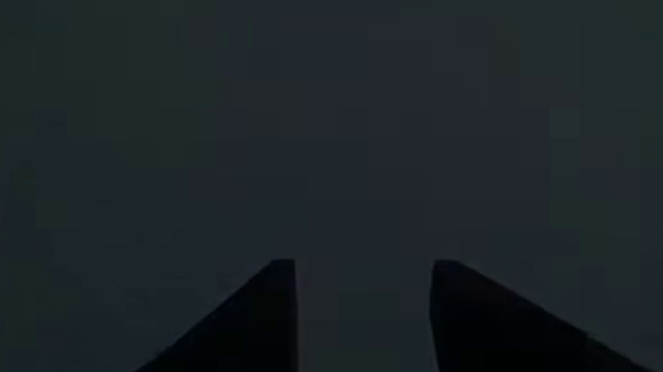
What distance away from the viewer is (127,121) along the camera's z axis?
0.552 feet

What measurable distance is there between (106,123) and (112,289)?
0.046 m

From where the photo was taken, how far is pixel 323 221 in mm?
170

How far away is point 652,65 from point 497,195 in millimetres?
59

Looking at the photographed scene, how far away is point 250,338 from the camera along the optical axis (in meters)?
0.074

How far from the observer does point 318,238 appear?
17.0 centimetres

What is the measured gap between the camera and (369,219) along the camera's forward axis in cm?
17.1

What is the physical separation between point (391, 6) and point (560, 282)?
0.296 feet

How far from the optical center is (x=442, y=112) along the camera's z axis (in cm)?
17.3

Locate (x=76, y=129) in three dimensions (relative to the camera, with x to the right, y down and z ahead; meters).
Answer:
(-0.071, -0.016, 0.167)

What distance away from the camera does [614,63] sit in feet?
0.578

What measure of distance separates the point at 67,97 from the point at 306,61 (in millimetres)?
67

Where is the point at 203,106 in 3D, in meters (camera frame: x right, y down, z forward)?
(-0.036, -0.022, 0.170)

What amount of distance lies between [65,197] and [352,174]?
0.260ft

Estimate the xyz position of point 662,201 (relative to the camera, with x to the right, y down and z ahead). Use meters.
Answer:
(0.093, 0.004, 0.175)

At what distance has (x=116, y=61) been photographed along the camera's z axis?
16.9 cm

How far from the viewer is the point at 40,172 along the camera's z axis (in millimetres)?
166

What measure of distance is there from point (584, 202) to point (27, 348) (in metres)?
0.159
